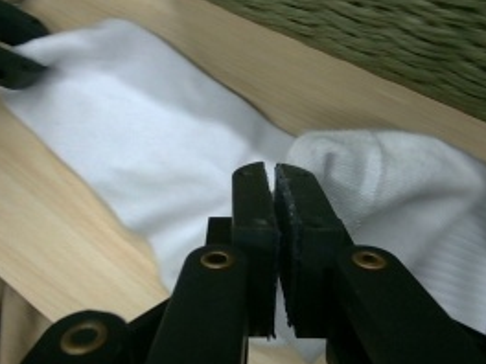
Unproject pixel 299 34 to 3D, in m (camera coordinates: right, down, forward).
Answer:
(0.026, -0.069, 0.186)

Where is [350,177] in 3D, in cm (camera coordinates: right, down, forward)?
(4.0, -0.2, 14.9)

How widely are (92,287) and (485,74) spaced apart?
0.617 feet

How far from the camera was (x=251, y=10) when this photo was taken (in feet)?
0.62

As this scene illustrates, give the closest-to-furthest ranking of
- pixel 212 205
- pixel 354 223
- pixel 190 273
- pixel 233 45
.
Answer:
pixel 190 273 → pixel 354 223 → pixel 212 205 → pixel 233 45

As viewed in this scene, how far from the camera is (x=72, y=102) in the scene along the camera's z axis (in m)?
0.21

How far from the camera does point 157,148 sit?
193mm

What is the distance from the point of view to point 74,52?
8.18 inches

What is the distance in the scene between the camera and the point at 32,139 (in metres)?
0.21

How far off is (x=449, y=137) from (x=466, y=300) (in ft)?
0.22

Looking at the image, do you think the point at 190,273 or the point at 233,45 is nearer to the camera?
the point at 190,273

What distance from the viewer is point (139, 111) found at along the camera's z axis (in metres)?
0.20

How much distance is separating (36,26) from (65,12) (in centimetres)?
2.6

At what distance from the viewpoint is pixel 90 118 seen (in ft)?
0.67

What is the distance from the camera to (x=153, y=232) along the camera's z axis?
18.4 cm

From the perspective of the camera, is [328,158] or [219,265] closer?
[219,265]

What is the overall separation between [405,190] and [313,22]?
80 mm

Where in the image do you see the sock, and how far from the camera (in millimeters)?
(149,137), 195 millimeters
